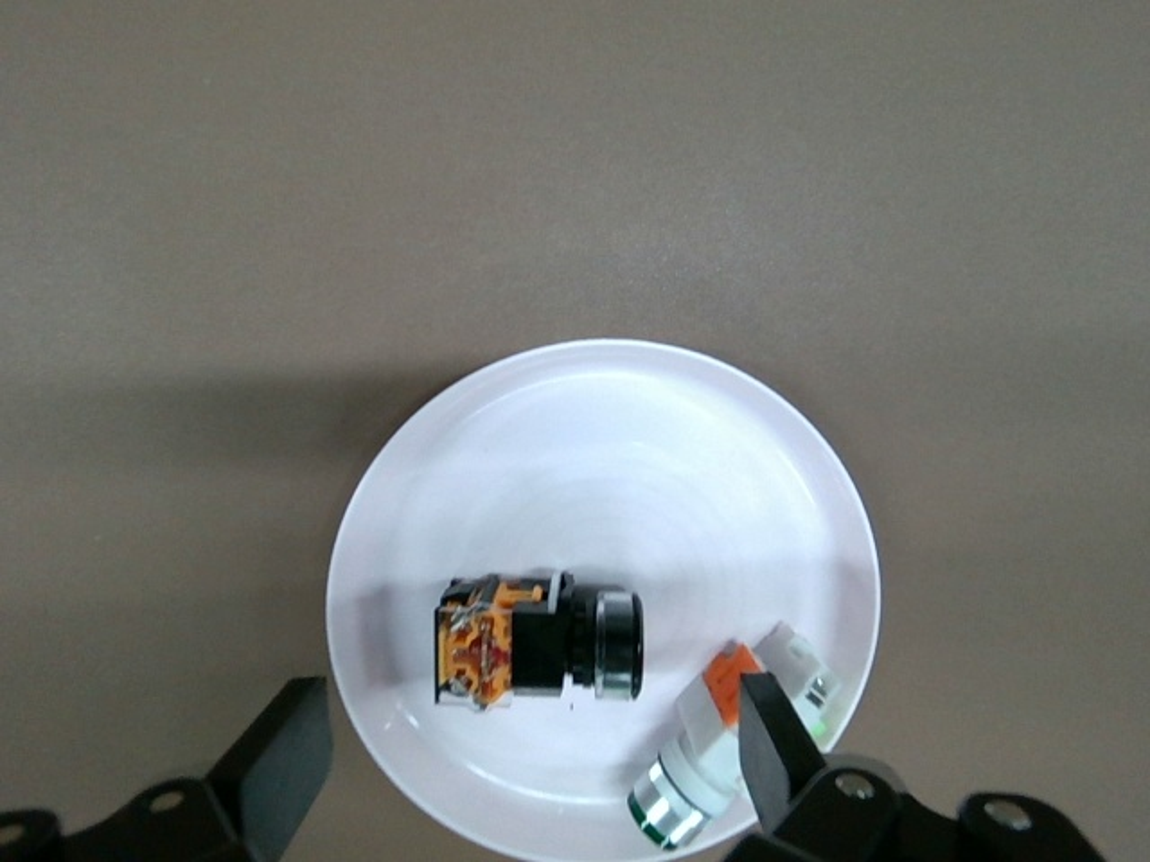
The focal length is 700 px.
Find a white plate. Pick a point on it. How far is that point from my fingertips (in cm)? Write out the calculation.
Where the fingertips would meet: pixel (533, 686), depth ≈ 16.4 cm
White plate: pixel (633, 466), depth ≈ 23.9 cm
Ahead = object depth − fingertip depth = 23.9 − 16.4 = 7.5 cm
Right of the fingertips ≈ 2.9 cm
Down from the fingertips ≈ -4.9 cm
Distance = √(ahead² + right² + down²) = √(7.5² + 2.9² + (-4.9)²) = 9.4 cm
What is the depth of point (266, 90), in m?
0.22
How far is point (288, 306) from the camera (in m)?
0.23
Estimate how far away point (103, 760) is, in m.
0.25
